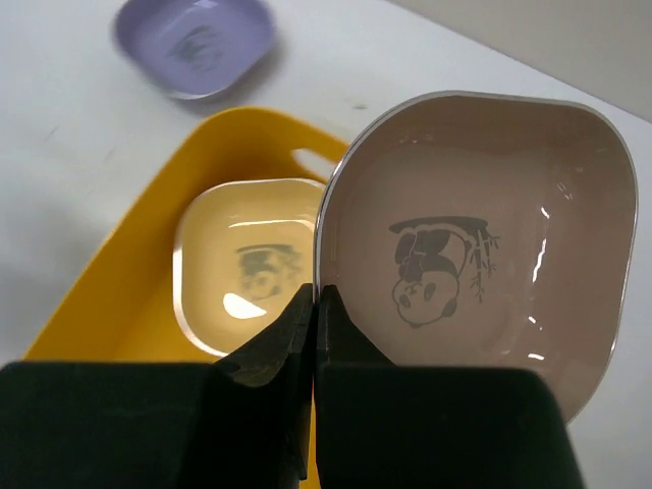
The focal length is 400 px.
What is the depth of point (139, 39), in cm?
42.2
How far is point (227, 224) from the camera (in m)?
0.350
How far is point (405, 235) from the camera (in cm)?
17.3
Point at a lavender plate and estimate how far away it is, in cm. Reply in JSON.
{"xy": [196, 46], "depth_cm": 43.5}
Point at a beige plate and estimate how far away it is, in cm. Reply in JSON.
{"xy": [474, 238], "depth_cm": 18.4}
